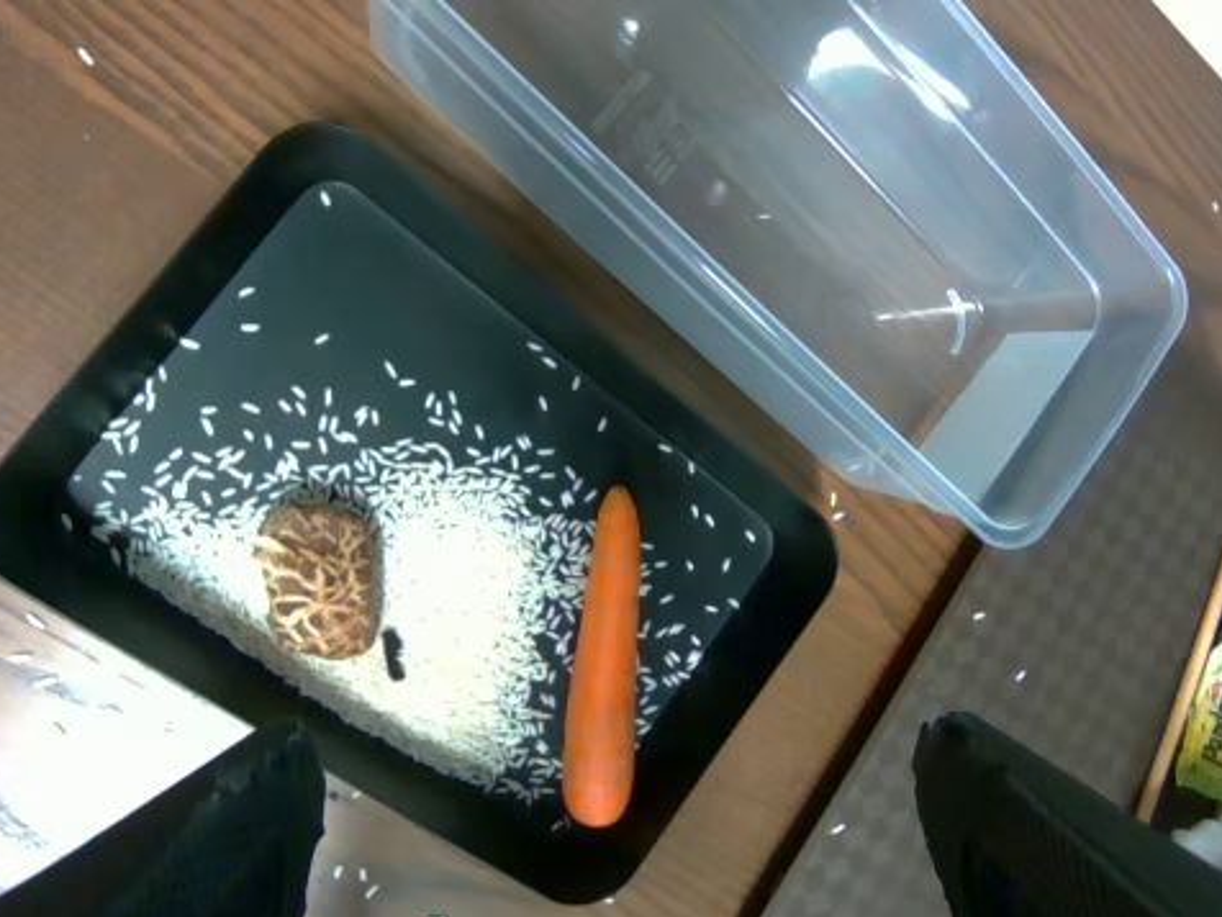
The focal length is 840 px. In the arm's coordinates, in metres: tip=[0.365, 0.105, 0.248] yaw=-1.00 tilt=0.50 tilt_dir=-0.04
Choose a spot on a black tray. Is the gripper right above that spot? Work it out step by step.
Black tray: pixel (573, 861)
Where the gripper would land: (427, 513)
Gap right in the picture ~ 0.060 m
Gap up in the picture ~ -0.148 m
Picture right, in the arm's axes = (cos(yaw), sin(yaw)) = (cos(-1.00), sin(-1.00)) = (0.540, -0.841)
Picture up, in the arm's axes = (-sin(yaw), cos(yaw)) = (0.841, 0.540)
Move = gap right * picture right + gap up * picture up = 0.060 * (0.540, -0.841) + (-0.148) * (0.841, 0.540) = (-0.092, -0.130) m
Target = tip + move = (0.365, 0.105) + (-0.092, -0.130) = (0.273, -0.025) m
Length of the move = sqrt((-0.092)**2 + (-0.130)**2) = 0.159 m
Lined up (within 0.02 m)? 0.159 >= 0.02, so no
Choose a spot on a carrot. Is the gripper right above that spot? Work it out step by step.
Carrot: pixel (602, 705)
Where the gripper would land: (427, 513)
Gap right in the picture ~ 0.068 m
Gap up in the picture ~ -0.077 m
Picture right, in the arm's axes = (cos(yaw), sin(yaw)) = (cos(-1.00), sin(-1.00)) = (0.540, -0.841)
Picture up, in the arm's axes = (-sin(yaw), cos(yaw)) = (0.841, 0.540)
Move = gap right * picture right + gap up * picture up = 0.068 * (0.540, -0.841) + (-0.077) * (0.841, 0.540) = (-0.028, -0.099) m
Target = tip + move = (0.365, 0.105) + (-0.028, -0.099) = (0.337, 0.006) m
Length of the move = sqrt((-0.028)**2 + (-0.099)**2) = 0.103 m
Lined up (within 0.02 m)? 0.103 >= 0.02, so no
